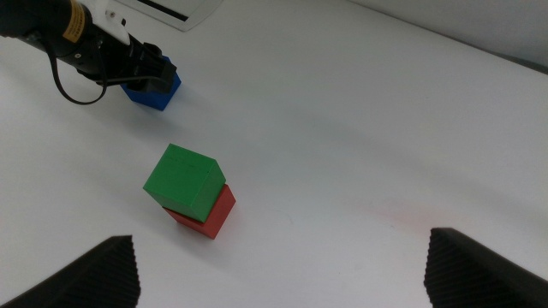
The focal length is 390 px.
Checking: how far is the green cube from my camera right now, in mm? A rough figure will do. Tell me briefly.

Close to 340mm.

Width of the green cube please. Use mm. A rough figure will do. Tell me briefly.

About 64mm, judging by the image.

